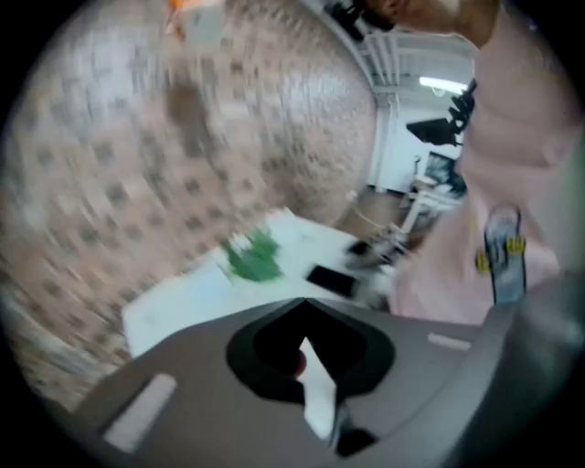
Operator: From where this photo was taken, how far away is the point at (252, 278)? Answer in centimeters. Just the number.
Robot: 36.8
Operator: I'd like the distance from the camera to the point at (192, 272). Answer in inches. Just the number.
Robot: 14.3
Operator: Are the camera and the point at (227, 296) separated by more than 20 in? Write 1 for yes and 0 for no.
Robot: 0
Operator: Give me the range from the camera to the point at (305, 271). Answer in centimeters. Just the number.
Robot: 40.8
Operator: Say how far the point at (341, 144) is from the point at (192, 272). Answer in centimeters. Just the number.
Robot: 132.9
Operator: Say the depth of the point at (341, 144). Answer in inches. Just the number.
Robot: 41.0
